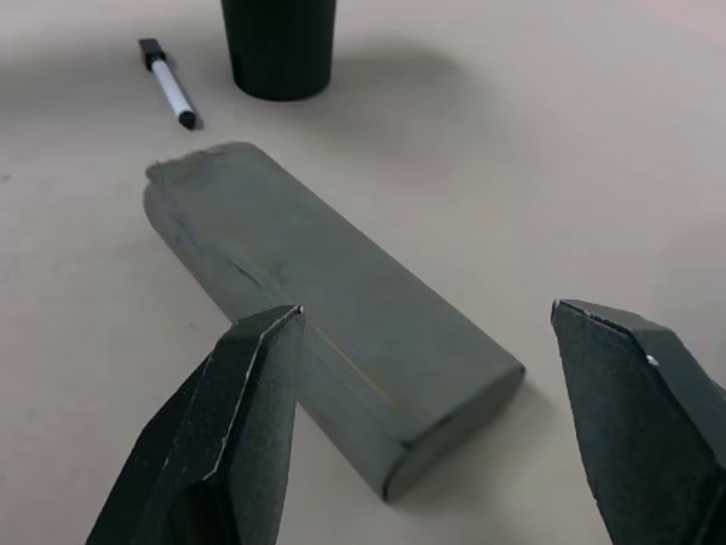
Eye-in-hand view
Give the depth of the case at (327, 300) relative to the camera. (Unit: metres) Number only. 0.172
camera to the spot at (288, 213) distance pls
(Unit: metres) Number only. 0.201
Which of the spot at (237, 104) and the spot at (129, 270) is at the greater distance from the camera? spot at (237, 104)
what is distance of the spot at (29, 210) to the camera
(Unit: metres) Number only. 0.236
When you look at this picture and think about how far things are from the camera, which would you say is nearer, the spot at (688, 482) or the spot at (194, 301)? spot at (688, 482)
Please estimate how far the spot at (129, 270) lies from the case at (327, 300). (Unit: metres) Number only. 0.093
